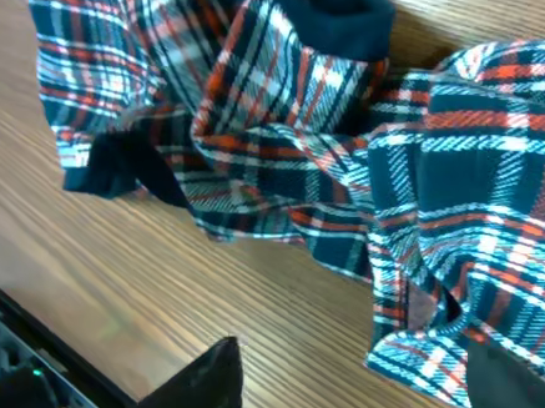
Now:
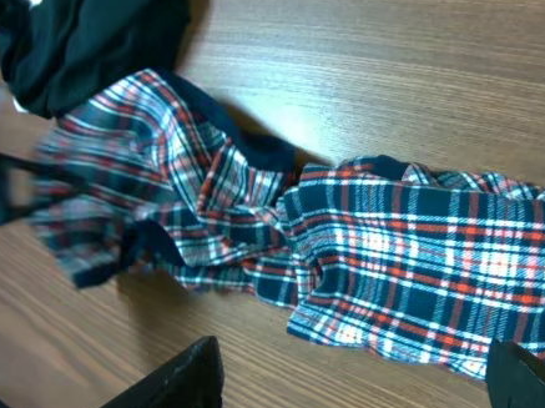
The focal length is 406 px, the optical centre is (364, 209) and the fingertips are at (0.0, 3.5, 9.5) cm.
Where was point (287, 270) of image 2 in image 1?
[361, 225]
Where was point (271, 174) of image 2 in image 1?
[343, 63]
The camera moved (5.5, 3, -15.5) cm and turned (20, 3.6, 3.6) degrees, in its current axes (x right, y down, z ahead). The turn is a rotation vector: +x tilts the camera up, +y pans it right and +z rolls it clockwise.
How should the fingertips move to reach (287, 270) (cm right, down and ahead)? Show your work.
Same point in image 1: (361, 225)
Lens distortion: small
Corrected for the turn = (361, 225) rotated by (-20, -3.6, -3.6) degrees = (340, 376)
Parallax in y = 376 - 270 = 106 px
Pixels from centre = 376 - 209 = 167 px
Depth = (focal length × move down - pixels from centre × move ahead) / parallax = (406 × 3 - 167 × (-15.5)) / 106 = (1218 - (-2588.5)) / 106 = 3806.5 / 106 = 35.9 cm
Right of the camera = (x - centre x) × depth / focal length = (287 - 364) × 35.9 / 406 = -6.8 cm
Down from the camera = (y - centre y) × depth / focal length = (270 - 209) × 35.9 / 406 = 5.4 cm
Offset = (right, down, depth) - fingertips = (-6.8, 5.4, 35.9) - (0.0, 3.5, 9.5) = (-6.8, 1.9, 26.4) cm
If I closed now, would that point be between the fingertips? no
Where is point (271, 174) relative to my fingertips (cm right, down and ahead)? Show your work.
Same point in image 1: (343, 63)
Lens distortion: small
Corrected for the turn = (343, 63) rotated by (-20, -3.6, -3.6) degrees = (315, 212)
Parallax in x = 315 - 271 = 44 px
Pixels from centre = 315 - 364 = -49 px
Depth = (focal length × move right - pixels from centre × move ahead) / parallax = (406 × 5.5 - (-49) × (-15.5)) / 44 = (2233 - 759.5) / 44 = 1473.5 / 44 = 33.5 cm
Right of the camera = (x - centre x) × depth / focal length = (271 - 364) × 33.5 / 406 = -7.7 cm
Down from the camera = (y - centre y) × depth / focal length = (174 - 209) × 33.5 / 406 = -2.9 cm
Offset = (right, down, depth) - fingertips = (-7.7, -2.9, 33.5) - (0.0, 3.5, 9.5) = (-7.7, -6.4, 24.0) cm
If I closed now, would that point be between the fingertips? no
